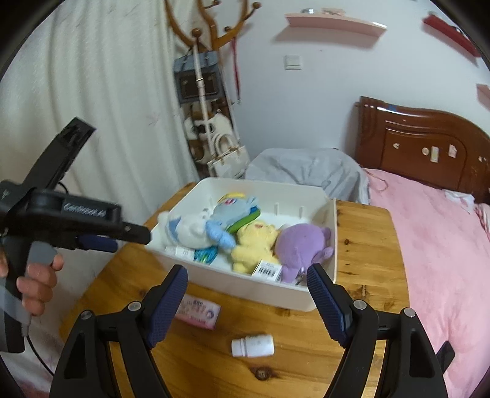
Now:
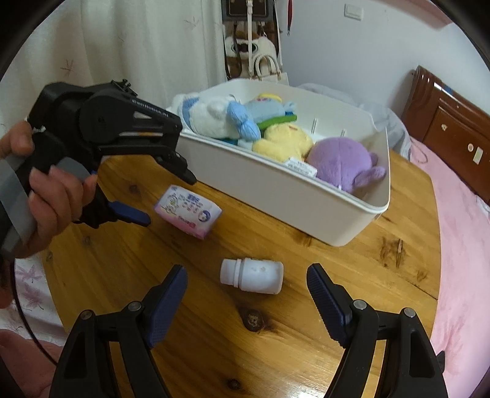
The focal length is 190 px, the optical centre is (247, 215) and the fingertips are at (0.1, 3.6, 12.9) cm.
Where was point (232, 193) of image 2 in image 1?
[224, 291]
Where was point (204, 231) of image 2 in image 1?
[212, 324]
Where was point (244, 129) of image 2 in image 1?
[222, 242]
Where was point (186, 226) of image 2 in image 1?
[198, 323]
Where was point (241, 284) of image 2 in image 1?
[247, 353]
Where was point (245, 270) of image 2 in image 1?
[247, 343]
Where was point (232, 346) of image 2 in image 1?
[249, 392]
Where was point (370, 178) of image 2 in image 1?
[323, 258]
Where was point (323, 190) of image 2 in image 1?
[286, 288]
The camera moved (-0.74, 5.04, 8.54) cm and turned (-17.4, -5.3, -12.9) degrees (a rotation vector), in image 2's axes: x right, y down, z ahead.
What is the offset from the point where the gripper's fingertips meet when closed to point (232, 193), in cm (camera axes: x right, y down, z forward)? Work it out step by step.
Same point in image 1: (224, 291)
Lens distortion: too large to triangulate
Depth by eye ≈ 23.1 cm
Right of the camera = (x - centre x) · depth / focal length = (232 - 247) · 23.1 / 190 = -1.8 cm
Down from the camera = (y - centre y) · depth / focal length = (193 - 215) · 23.1 / 190 = -2.7 cm
From the fingertips = (right, down, depth) - fingertips = (-1.8, -2.7, 23.1) - (0.1, 3.6, 12.9) = (-1.9, -6.3, 10.2) cm
Between the fingers? no
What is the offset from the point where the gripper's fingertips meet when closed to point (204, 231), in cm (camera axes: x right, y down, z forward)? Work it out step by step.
Same point in image 1: (212, 324)
Lens distortion: too large to triangulate
Depth by eye ≈ 19.2 cm
Right of the camera = (x - centre x) · depth / focal length = (204 - 247) · 19.2 / 190 = -4.3 cm
Down from the camera = (y - centre y) · depth / focal length = (231 - 215) · 19.2 / 190 = 1.6 cm
From the fingertips = (right, down, depth) - fingertips = (-4.3, 1.6, 19.2) - (0.1, 3.6, 12.9) = (-4.4, -2.0, 6.3) cm
Between the fingers? no
